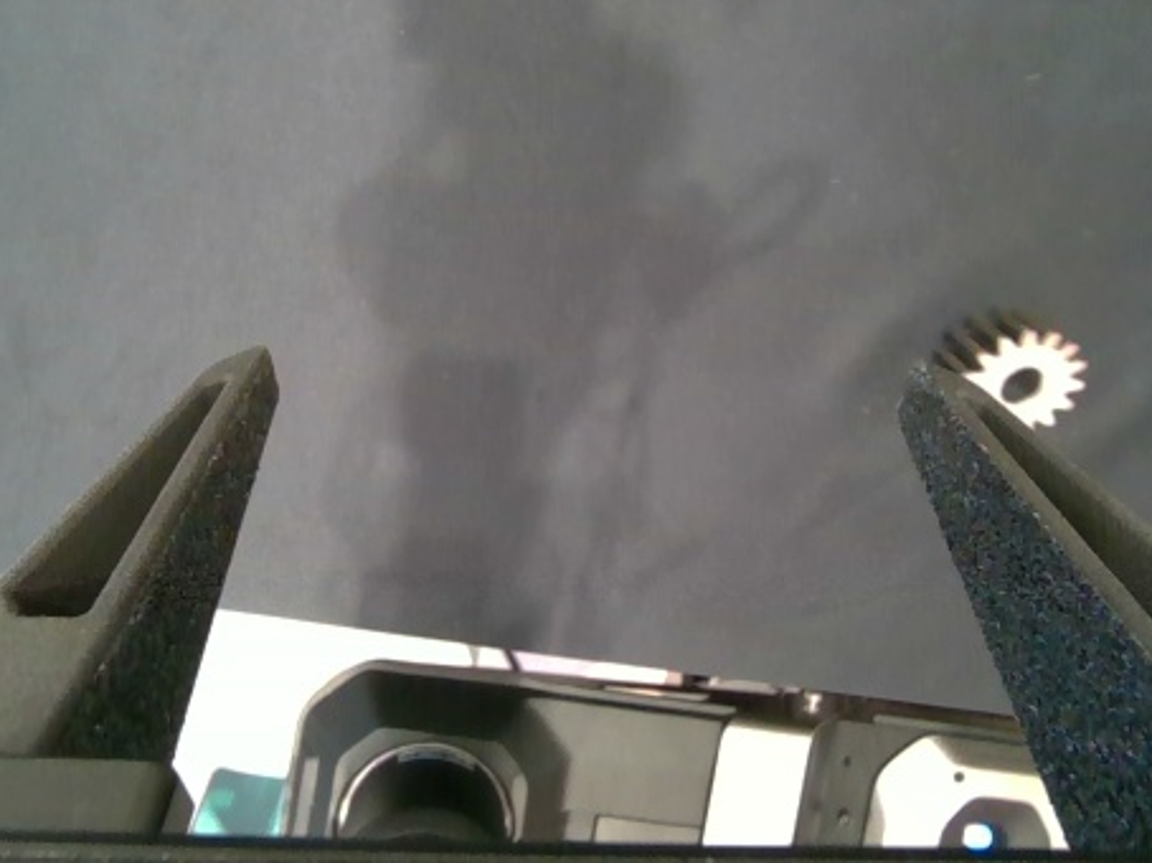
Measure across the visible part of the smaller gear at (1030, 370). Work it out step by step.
Real span ≈ 4.5 cm
Edge pixels: (964, 324), (1072, 399)
Apparent span = √((1072 - 964)² + (399 - 324)²) = 131 px
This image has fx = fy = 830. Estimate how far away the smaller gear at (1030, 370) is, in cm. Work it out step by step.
Distance = focal length × real span / apparent span = 830 × 4.5 / 131 = 28.5 cm
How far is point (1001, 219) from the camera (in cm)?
28.8
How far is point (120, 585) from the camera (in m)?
0.079
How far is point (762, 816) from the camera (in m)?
0.478
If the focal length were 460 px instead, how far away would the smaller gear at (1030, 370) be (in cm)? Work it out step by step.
Distance = focal length × real span / apparent span = 460 × 4.5 / 131 = 15.8 cm
